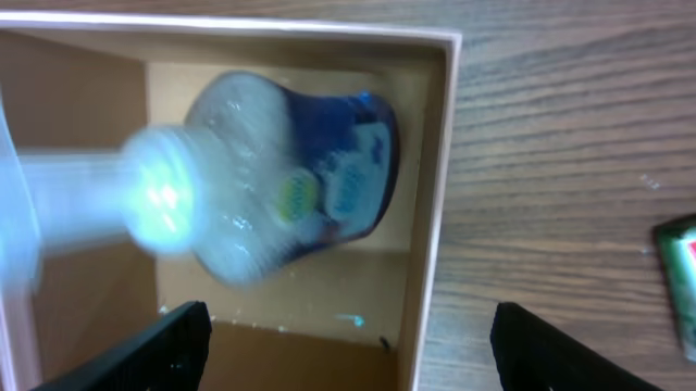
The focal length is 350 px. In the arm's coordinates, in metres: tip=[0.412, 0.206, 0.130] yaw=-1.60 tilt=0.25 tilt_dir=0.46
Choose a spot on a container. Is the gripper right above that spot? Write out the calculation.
Container: pixel (320, 329)
Spot straight below the gripper: (371, 205)
Offset right in the picture ≈ -0.033 m
Offset up in the picture ≈ -0.092 m
Picture right, in the arm's axes = (cos(yaw), sin(yaw)) = (cos(-1.60), sin(-1.60)) = (-0.029, -1.000)
Picture up, in the arm's axes = (-sin(yaw), cos(yaw)) = (1.000, -0.029)
Move = offset right * picture right + offset up * picture up = -0.033 * (-0.029, -1.000) + (-0.092) * (1.000, -0.029) = (-0.091, 0.036) m
Target = tip + move = (0.412, 0.206) + (-0.091, 0.036) = (0.321, 0.242) m
Distance to move = sqrt((-0.091)^2 + 0.036^2) = 0.098 m
Lined up (within 0.02 m)? 0.098 >= 0.02, so no
